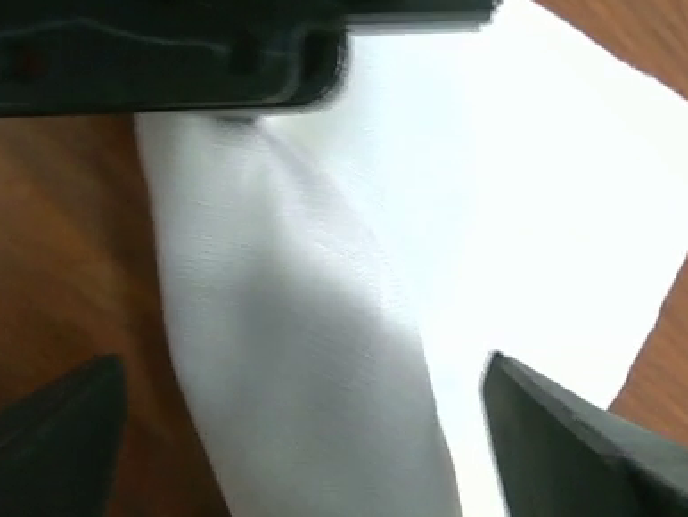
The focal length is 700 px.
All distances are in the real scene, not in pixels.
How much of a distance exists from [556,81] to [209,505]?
0.461 ft

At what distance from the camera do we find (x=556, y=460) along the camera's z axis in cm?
8.9

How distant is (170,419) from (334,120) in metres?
0.082

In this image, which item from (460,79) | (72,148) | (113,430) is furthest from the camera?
(460,79)

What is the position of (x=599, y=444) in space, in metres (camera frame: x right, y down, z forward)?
(0.031, 0.023, 0.087)

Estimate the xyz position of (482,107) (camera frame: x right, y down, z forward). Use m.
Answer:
(0.035, -0.038, 0.181)

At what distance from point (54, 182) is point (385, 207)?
7.8cm

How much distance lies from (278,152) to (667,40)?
0.114 m

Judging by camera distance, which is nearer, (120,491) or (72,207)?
(120,491)

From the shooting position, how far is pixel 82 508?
97 millimetres

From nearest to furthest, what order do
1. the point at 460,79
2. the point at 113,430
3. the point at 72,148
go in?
1. the point at 113,430
2. the point at 72,148
3. the point at 460,79

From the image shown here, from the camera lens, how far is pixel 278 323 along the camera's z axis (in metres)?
0.165

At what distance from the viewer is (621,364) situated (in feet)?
0.672

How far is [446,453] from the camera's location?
0.597 feet

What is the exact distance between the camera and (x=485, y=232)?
0.186 m

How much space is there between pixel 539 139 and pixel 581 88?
0.019 meters

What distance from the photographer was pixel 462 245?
184mm

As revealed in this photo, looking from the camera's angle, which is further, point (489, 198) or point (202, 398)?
point (489, 198)

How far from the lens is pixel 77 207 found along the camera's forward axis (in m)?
0.154

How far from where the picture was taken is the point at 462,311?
0.613 feet

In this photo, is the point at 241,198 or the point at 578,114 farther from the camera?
the point at 578,114

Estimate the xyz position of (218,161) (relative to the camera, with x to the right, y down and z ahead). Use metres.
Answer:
(-0.029, -0.022, 0.157)
